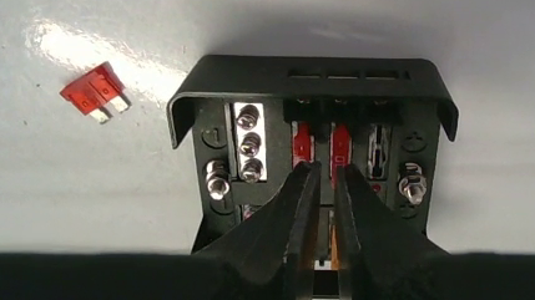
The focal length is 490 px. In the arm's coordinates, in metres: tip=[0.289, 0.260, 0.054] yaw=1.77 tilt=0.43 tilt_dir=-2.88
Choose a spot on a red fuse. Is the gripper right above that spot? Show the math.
Red fuse: at (100, 86)
Where the gripper would land: (319, 152)
Offset right in the image ≈ -0.081 m
Offset up in the image ≈ 0.014 m
Image right, in the arm's axes = (cos(yaw), sin(yaw)) = (cos(1.77), sin(1.77)) = (-0.198, 0.980)
Image up, in the arm's axes = (-sin(yaw), cos(yaw)) = (-0.980, -0.198)
Move = offset right · image right + offset up · image up = -0.081 · (-0.198, 0.980) + 0.014 · (-0.980, -0.198) = (0.002, -0.082) m
New position = tip + move = (0.289, 0.260) + (0.002, -0.082) = (0.291, 0.178) m
Distance to move = √(0.002² + (-0.082)²) = 0.082 m
Lined up (within 0.02 m)? 0.082 ≥ 0.02, so no
